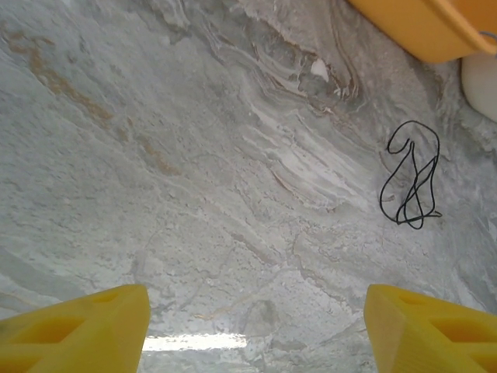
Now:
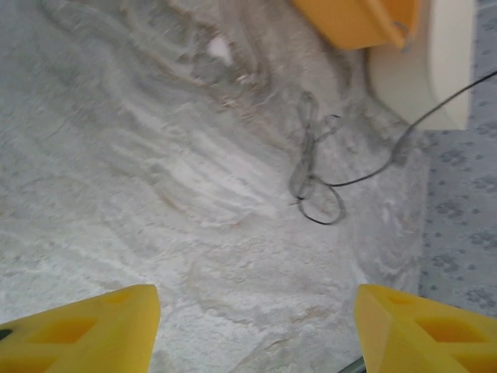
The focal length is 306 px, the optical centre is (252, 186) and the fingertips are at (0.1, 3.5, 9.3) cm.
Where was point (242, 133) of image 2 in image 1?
[337, 135]
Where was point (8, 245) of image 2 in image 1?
[182, 195]
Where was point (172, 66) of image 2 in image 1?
[284, 83]
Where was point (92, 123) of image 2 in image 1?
[232, 120]
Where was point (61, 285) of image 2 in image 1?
[208, 229]
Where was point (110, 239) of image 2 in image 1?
[240, 203]
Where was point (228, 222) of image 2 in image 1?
[325, 207]
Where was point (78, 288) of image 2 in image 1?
[218, 234]
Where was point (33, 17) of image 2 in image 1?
[203, 55]
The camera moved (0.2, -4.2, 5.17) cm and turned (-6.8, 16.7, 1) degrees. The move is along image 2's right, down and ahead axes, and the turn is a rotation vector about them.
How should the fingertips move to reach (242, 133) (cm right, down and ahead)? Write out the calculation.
Same point in image 1: (337, 135)
Lens distortion: small
Without the rotation = (337, 135) rotated by (6.8, -16.7, -1) degrees = (245, 98)
Shift in y = 98 - 133 = -35 px
Pixels from centre = 98 - 186 = -88 px
Depth = (focal length * move down - pixels from centre * move ahead) / shift = (306 * (-4.2) - (-88) * 5.17) / (-35) = (-1285.2 - (-454.96)) / (-35) = -830.24 / (-35) = 23.7 cm
Right of the camera = (x - centre x) * depth / focal length = (242 - 252) * 23.7 / 306 = -0.8 cm
Down from the camera = (y - centre y) * depth / focal length = (133 - 186) * 23.7 / 306 = -4.1 cm
Offset = (right, down, depth) - fingertips = (-0.8, -4.1, 23.7) - (0.1, 3.5, 9.3) = (-0.9, -7.6, 14.4) cm
Between the fingers? no
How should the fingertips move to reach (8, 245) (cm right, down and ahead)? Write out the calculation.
Same point in image 1: (182, 195)
Lens distortion: small
Without the rotation = (182, 195) rotated by (6.8, -16.7, -1) degrees = (78, 159)
Shift in y = 159 - 245 = -86 px
Pixels from centre = 159 - 186 = -27 px
Depth = (focal length * move down - pixels from centre * move ahead) / shift = (306 * (-4.2) - (-27) * 5.17) / (-86) = (-1285.2 - (-139.59)) / (-86) = -1145.61 / (-86) = 13.3 cm
Right of the camera ~ -10.8 cm
Down from the camera ~ 2.6 cm
Offset = (right, down, depth) - fingertips = (-10.8, 2.6, 13.3) - (0.1, 3.5, 9.3) = (-10.9, -0.9, 4.0) cm
Between the fingers? no
